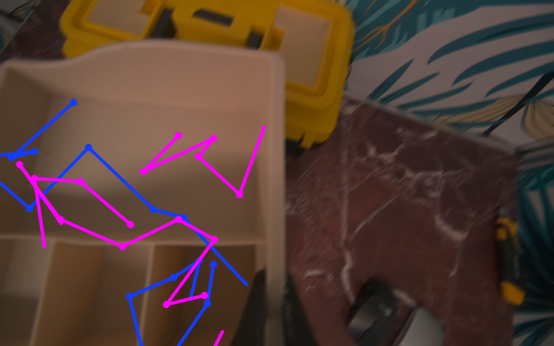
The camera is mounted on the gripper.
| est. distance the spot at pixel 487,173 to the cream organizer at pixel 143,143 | 60.9 cm |
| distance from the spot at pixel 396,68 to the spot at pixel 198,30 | 35.3 cm |
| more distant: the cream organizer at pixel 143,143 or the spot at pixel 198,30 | the spot at pixel 198,30 |
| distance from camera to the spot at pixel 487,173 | 40.8 cm |
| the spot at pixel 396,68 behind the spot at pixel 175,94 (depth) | 23.1 cm |
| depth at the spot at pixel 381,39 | 33.3 cm |
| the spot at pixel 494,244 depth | 37.6 cm |
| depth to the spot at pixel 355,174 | 39.4 cm |
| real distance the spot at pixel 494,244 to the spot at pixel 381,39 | 42.3 cm |
